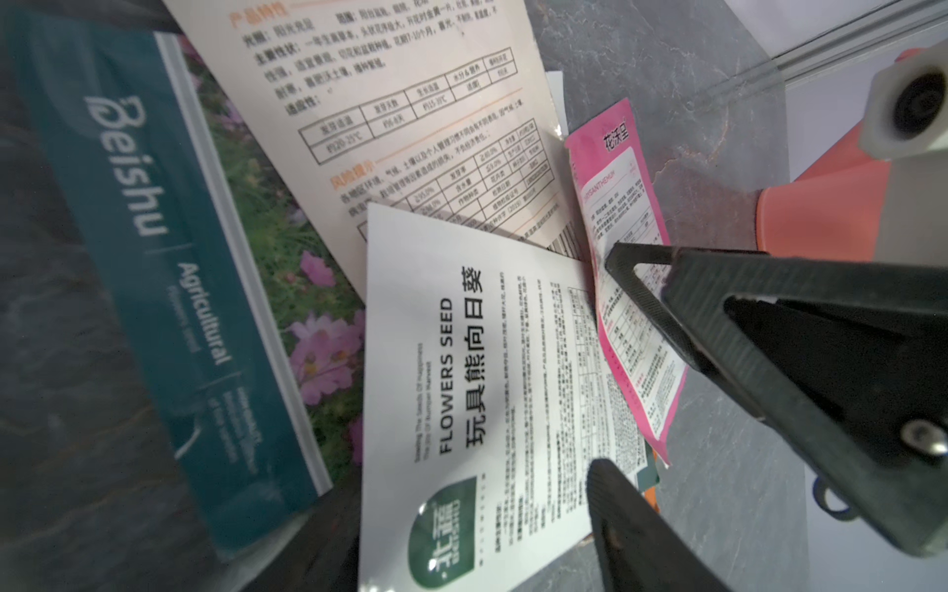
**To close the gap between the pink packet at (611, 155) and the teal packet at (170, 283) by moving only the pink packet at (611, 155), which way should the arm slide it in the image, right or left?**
left

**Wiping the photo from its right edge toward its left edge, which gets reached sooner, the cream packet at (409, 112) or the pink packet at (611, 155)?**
the pink packet

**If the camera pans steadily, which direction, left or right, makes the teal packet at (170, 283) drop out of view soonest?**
right

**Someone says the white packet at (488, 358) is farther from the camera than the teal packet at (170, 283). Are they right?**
yes

